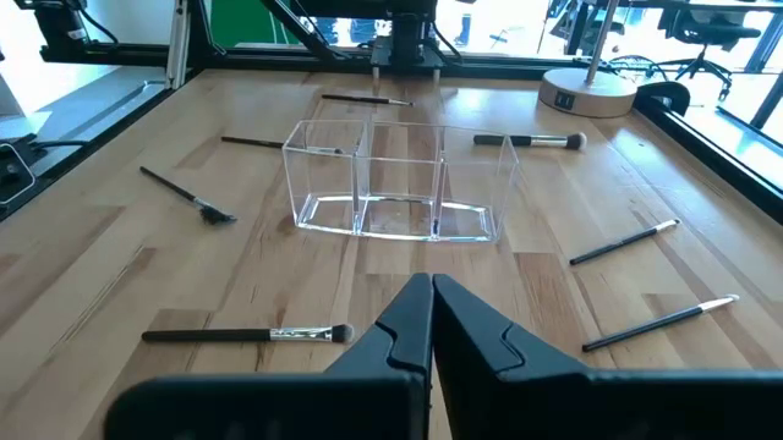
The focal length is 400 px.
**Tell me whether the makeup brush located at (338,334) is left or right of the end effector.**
left

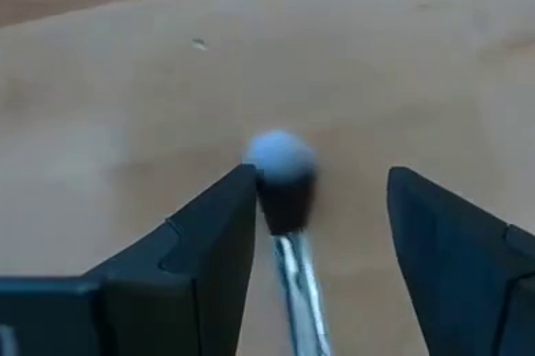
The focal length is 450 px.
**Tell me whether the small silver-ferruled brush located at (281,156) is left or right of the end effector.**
left

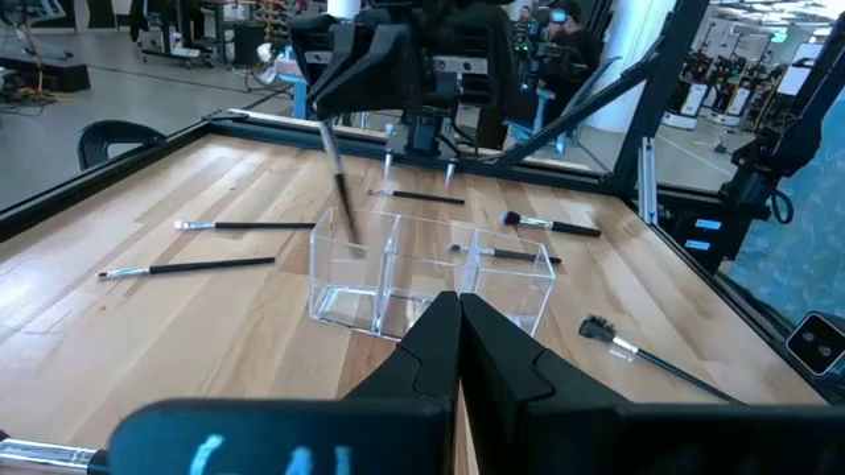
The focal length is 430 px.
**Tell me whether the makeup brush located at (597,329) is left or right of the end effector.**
right

